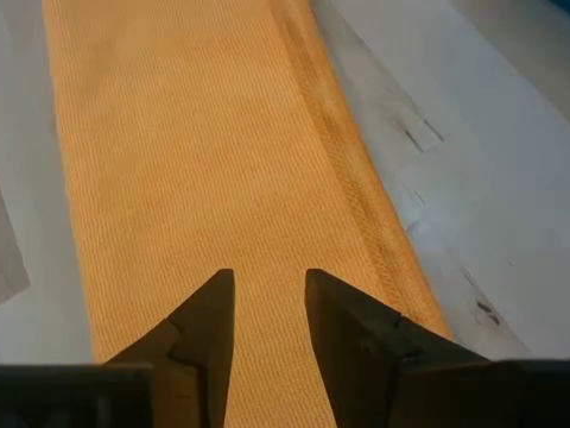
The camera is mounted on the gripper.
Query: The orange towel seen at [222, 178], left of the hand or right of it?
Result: Left.
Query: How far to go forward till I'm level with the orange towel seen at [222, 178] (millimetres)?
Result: Around 93 millimetres.
